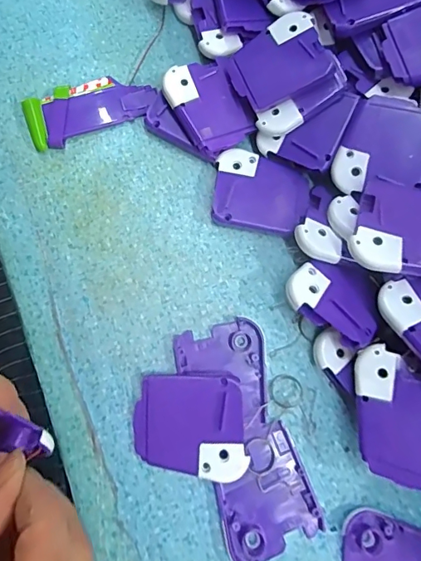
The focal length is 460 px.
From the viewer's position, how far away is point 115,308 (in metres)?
0.296

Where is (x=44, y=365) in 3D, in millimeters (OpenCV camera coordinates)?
(-99, 45, 289)

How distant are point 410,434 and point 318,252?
102 millimetres

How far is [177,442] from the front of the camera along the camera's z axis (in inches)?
11.28

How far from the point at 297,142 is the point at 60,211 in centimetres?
16.2

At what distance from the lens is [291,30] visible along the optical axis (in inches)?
10.50

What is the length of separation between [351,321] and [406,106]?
13.1 centimetres

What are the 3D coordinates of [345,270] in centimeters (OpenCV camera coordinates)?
(8.2, -1.1, 29.3)

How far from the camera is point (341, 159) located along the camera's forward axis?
281 millimetres

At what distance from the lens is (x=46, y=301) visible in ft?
0.958

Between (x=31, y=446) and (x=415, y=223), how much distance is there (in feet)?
0.727

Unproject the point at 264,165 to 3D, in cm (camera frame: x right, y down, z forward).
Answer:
(3.6, -7.9, 30.0)

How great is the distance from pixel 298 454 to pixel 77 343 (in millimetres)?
142

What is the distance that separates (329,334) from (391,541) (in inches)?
4.25

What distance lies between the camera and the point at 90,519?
28.8 cm

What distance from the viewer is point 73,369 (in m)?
0.291

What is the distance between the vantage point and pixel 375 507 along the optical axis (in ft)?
1.000

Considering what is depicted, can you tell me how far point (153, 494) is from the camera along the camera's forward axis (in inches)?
11.52
